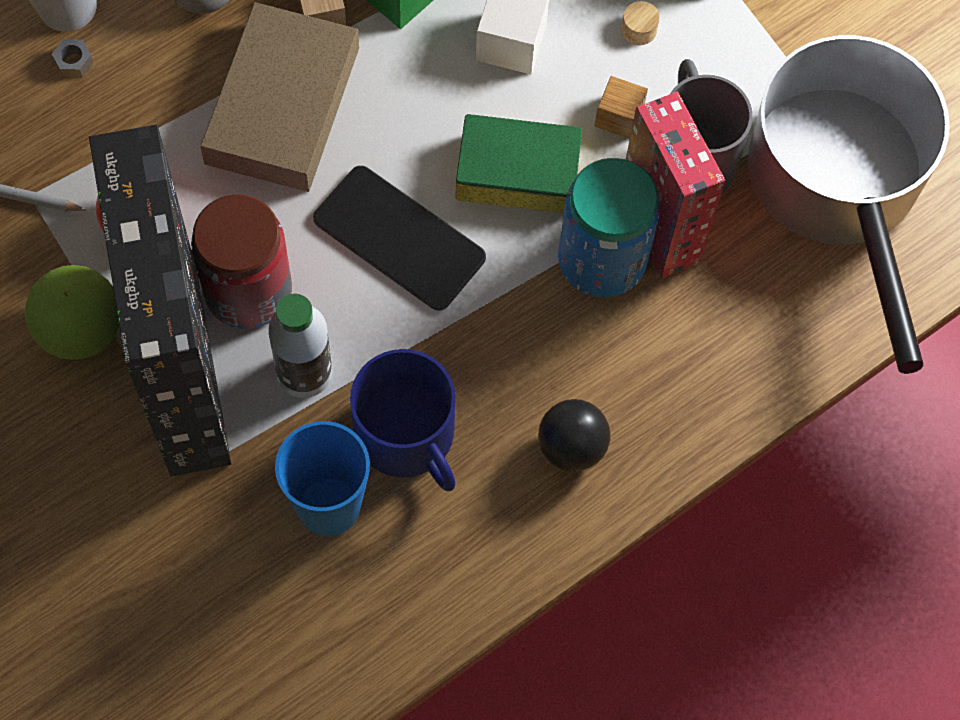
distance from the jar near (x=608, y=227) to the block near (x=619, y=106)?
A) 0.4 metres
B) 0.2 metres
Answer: B) 0.2 metres
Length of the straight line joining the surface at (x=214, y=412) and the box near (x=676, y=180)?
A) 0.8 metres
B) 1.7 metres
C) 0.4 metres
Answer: C) 0.4 metres
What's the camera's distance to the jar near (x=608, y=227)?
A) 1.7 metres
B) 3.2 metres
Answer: A) 1.7 metres
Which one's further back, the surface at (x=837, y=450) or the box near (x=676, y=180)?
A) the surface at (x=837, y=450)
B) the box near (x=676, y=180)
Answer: A) the surface at (x=837, y=450)
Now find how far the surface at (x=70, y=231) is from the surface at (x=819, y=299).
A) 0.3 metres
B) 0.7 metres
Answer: B) 0.7 metres
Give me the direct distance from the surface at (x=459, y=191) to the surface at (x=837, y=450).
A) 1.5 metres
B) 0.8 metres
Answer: B) 0.8 metres
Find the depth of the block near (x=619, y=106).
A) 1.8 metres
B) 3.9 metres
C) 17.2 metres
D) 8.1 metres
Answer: A) 1.8 metres
